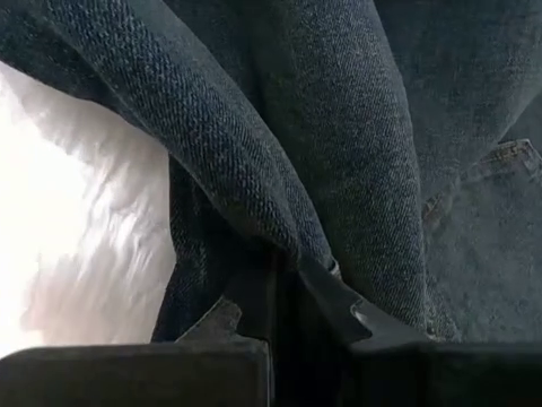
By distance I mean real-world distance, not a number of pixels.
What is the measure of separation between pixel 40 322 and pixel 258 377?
135mm

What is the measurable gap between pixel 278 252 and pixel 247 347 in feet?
0.212

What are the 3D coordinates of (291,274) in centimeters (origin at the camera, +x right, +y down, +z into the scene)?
(0.5, 1.8, 9.1)

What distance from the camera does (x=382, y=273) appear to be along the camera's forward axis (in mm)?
112

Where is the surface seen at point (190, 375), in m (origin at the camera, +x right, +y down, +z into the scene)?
(-0.008, 0.017, 0.035)

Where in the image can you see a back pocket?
[527,226]

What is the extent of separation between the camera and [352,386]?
2.16 inches

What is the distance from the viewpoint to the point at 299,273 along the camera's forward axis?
90 mm

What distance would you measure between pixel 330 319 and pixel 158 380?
38 millimetres

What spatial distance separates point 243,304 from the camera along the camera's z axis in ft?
0.235

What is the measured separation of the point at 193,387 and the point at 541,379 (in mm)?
34

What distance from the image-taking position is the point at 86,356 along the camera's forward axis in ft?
0.112

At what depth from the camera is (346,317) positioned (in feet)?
0.221

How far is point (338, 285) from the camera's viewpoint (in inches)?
3.22

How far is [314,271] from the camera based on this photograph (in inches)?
3.56
